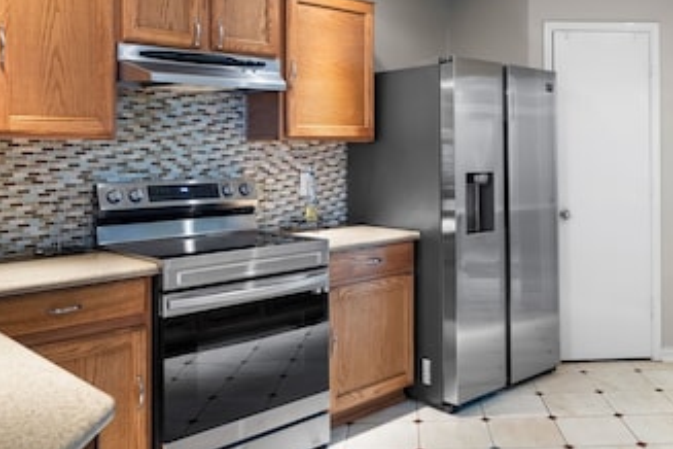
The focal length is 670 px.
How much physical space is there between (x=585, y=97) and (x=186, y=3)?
2.27 meters

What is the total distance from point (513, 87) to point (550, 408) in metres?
1.66

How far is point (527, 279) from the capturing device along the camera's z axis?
11.8 feet

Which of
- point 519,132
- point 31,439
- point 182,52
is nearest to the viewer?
point 31,439

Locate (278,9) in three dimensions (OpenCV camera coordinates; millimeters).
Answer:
(-271, -1047, 3235)

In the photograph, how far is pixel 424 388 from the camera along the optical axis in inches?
137

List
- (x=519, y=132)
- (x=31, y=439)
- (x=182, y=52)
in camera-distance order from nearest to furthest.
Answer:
(x=31, y=439)
(x=182, y=52)
(x=519, y=132)

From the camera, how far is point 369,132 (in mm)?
3571

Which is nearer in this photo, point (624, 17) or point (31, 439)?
point (31, 439)

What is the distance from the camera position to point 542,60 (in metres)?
3.74

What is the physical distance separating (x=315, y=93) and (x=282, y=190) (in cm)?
58

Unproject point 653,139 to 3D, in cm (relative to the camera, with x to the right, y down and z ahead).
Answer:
(189, -50, 371)

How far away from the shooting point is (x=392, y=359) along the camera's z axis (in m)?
3.44

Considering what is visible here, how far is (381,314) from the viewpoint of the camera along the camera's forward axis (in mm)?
3373

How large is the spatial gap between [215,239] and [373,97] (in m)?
1.15

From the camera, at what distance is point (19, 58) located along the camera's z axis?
2607 millimetres

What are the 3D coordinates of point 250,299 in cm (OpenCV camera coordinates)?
(-33, 29, 280)

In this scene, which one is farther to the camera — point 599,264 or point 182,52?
point 599,264

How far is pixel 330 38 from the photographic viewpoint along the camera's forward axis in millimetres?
3406

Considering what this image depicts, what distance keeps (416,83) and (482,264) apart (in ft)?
3.26

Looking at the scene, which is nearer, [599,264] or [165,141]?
[165,141]

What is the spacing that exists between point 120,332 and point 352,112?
5.18 ft

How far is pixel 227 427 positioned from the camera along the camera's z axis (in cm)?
280
